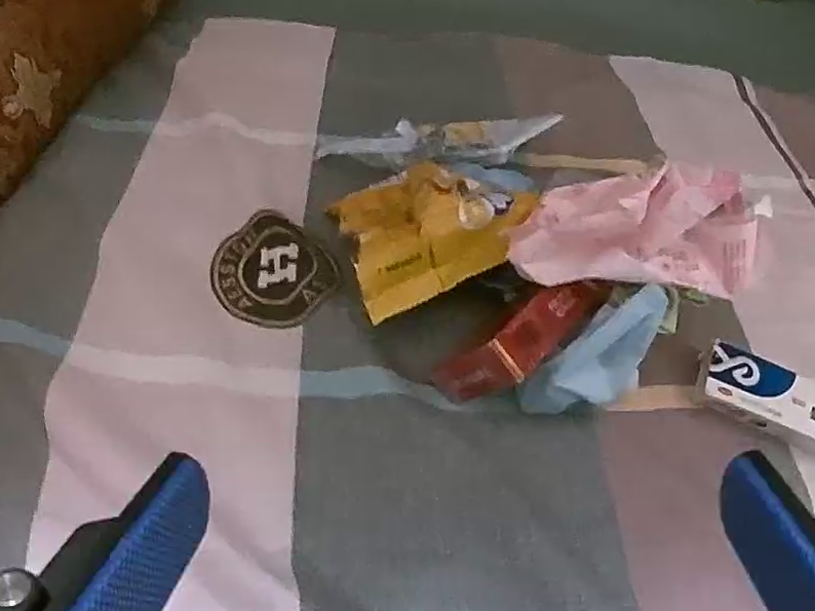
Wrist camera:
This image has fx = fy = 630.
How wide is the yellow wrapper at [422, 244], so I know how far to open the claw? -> roughly 8.6 centimeters
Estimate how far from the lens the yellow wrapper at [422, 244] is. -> roughly 30.1 centimeters
